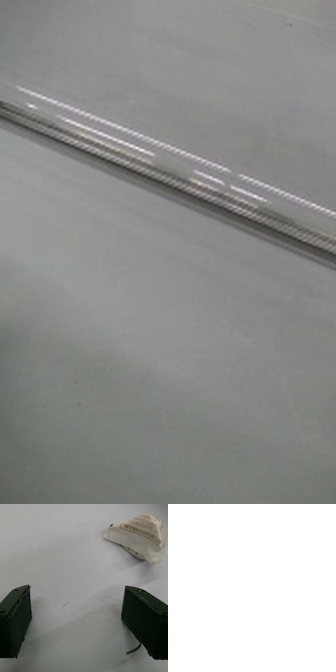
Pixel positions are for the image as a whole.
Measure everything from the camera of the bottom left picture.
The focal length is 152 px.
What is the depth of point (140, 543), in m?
0.113
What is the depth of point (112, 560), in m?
0.124
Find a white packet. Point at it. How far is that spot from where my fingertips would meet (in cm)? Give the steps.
Where the fingertips would meet: pixel (77, 596), depth ~ 11.2 cm
White packet: pixel (140, 537), depth ~ 11.1 cm
Forward = object depth - fingertip depth = 11.1 - 11.2 = -0.1 cm
Right of the fingertips ~ 4.7 cm
Down from the fingertips ~ -4.4 cm
Total distance = sqrt(forward**2 + right**2 + down**2) = sqrt((-0.1)**2 + 4.7**2 + (-4.4)**2) = 6.4 cm
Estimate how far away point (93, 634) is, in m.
0.101
